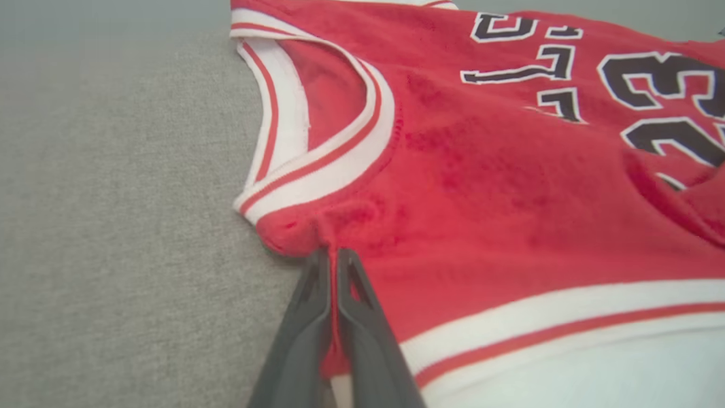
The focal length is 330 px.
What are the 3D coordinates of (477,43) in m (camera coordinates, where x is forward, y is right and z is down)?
(0.193, 0.065, -0.091)

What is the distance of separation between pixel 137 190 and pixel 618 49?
254 mm

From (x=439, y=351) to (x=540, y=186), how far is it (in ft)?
0.237

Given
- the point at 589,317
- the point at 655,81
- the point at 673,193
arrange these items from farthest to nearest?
the point at 655,81
the point at 673,193
the point at 589,317

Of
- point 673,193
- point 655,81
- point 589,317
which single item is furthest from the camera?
point 655,81

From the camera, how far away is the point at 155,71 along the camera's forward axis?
18.0 cm

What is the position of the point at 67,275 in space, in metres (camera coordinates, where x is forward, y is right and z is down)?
(0.094, -0.092, 0.022)

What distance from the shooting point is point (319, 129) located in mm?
146

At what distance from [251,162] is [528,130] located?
0.362 ft

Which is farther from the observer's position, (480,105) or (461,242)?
(480,105)

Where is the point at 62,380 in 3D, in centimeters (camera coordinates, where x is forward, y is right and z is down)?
(7.7, -7.8, 4.6)

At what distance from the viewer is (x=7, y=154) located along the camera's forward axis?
0.126 metres

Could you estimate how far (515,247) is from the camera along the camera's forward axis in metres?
0.116

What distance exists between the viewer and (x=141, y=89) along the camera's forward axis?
0.166m

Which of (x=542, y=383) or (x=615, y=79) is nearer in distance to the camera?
(x=542, y=383)

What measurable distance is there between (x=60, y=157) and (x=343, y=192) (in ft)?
0.391

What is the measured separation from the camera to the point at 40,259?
3.80 inches

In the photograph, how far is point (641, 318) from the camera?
0.103 metres

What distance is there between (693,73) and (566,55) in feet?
0.230

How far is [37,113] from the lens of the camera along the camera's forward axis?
0.146 meters

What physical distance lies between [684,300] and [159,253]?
0.547ft

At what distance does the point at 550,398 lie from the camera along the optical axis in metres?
0.088
